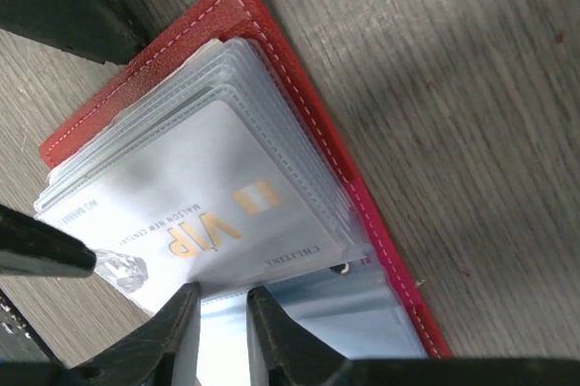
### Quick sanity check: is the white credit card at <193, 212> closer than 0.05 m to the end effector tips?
Yes.

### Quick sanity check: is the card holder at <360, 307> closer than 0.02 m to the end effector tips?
No.

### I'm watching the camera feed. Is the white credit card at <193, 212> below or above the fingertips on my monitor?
Above.

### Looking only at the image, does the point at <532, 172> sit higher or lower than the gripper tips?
Higher.

